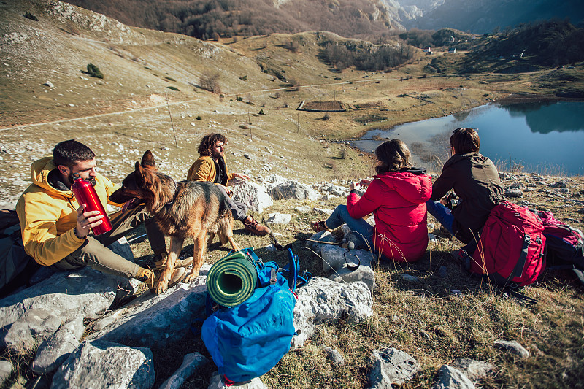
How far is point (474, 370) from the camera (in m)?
2.152
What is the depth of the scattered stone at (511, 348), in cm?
227.1
